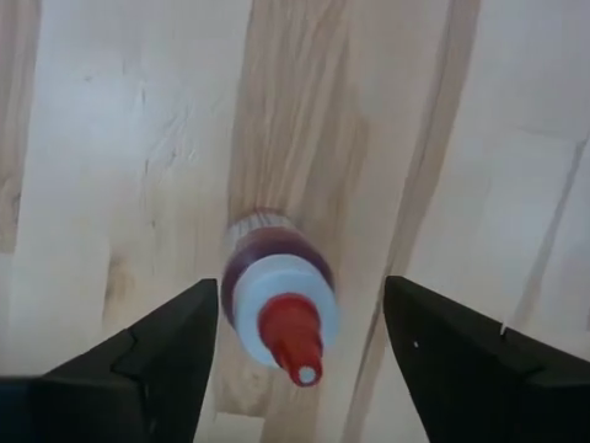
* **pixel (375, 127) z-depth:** 8 inches
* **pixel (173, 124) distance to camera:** 7 inches
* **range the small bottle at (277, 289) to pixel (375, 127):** 5 inches
